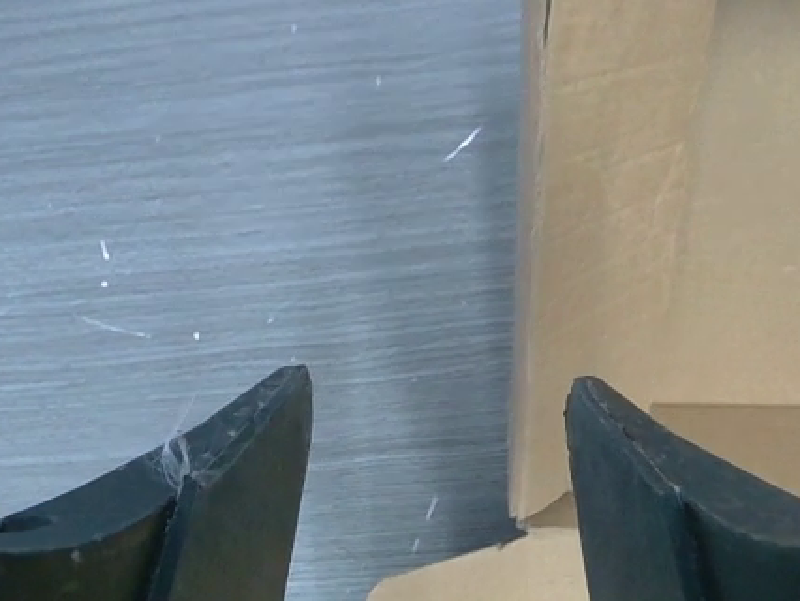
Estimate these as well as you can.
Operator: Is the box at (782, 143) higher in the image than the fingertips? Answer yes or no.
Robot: Yes
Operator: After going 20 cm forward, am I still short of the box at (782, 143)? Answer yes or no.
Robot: No
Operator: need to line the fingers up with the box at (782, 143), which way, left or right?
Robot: Right
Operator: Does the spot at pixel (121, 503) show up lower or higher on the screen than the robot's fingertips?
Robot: Lower
